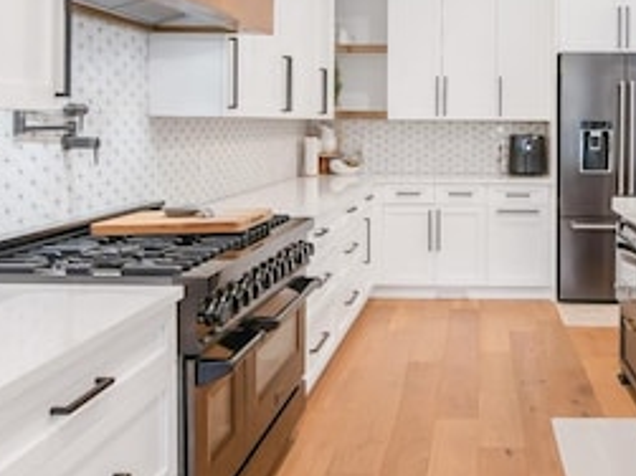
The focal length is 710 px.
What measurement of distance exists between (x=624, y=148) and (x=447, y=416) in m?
2.37

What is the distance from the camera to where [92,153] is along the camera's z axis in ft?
8.90

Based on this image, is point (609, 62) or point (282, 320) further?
point (609, 62)

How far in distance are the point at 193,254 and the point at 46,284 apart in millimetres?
384

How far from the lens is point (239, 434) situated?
7.64 ft

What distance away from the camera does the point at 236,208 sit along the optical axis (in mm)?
3062

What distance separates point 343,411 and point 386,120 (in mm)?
2687

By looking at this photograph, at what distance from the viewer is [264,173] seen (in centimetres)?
450

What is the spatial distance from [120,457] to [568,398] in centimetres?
227

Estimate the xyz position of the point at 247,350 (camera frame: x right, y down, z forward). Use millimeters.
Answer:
(-187, 322, 2289)

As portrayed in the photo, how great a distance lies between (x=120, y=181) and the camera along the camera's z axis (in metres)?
2.91

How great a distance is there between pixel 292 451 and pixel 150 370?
1.35m

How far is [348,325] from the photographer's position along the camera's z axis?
4.33 meters

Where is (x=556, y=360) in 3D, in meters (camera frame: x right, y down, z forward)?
(1.32, 0.67, 3.83)

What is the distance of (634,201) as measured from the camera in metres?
3.23

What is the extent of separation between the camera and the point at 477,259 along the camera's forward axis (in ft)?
16.7

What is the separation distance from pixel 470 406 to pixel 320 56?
97.3 inches

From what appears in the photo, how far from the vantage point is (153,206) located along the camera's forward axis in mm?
3116

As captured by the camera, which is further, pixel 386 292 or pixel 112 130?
pixel 386 292

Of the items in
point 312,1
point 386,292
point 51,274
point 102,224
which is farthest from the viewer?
point 386,292

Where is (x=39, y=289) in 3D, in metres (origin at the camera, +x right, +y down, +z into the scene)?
(-0.65, 0.11, 1.94)

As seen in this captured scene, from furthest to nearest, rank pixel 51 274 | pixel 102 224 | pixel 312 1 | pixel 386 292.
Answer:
pixel 386 292 > pixel 312 1 > pixel 102 224 > pixel 51 274

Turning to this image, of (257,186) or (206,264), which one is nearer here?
(206,264)
